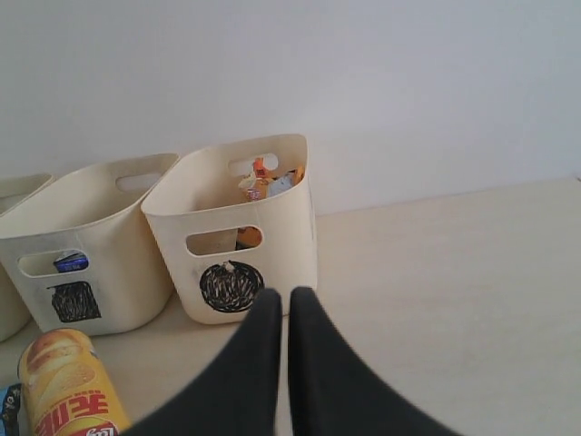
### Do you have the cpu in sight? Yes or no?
No.

